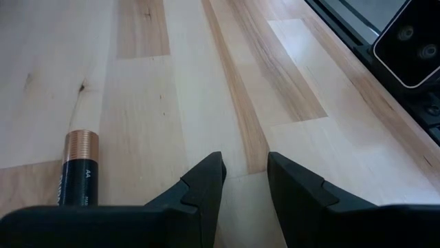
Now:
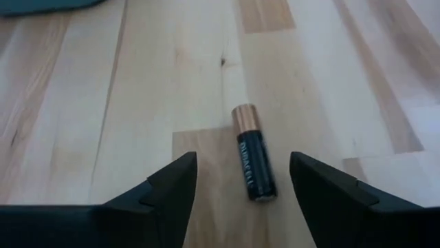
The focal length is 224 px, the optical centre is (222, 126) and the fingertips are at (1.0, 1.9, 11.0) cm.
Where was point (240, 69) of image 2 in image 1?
[99, 95]
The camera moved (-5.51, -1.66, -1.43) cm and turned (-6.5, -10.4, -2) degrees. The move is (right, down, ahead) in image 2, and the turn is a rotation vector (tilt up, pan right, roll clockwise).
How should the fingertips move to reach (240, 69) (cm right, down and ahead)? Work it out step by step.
Same point in image 1: (99, 95)
Lens distortion: small
With the camera's turn undone = (99, 95) rotated by (6.5, 10.4, 2) degrees = (147, 69)
Shift in x = 147 - 240 = -93 px
Pixels from centre = 147 - 222 = -75 px
Depth = (focal length * move right - pixels from centre * move ahead) / shift = (224 * (-5.51) - (-75) * (-1.43)) / (-93) = (-1234.24 - 107.25) / (-93) = -1341.49 / (-93) = 14.4 cm
Right of the camera = (x - centre x) * depth / focal length = (240 - 222) * 14.4 / 224 = 1.2 cm
Down from the camera = (y - centre y) * depth / focal length = (69 - 126) * 14.4 / 224 = -3.7 cm
From the fingertips = (right, down, depth) - fingertips = (1.2, -3.7, 14.4) - (1.0, 1.9, 11.0) = (0.2, -5.6, 3.4) cm
Between the fingers? no
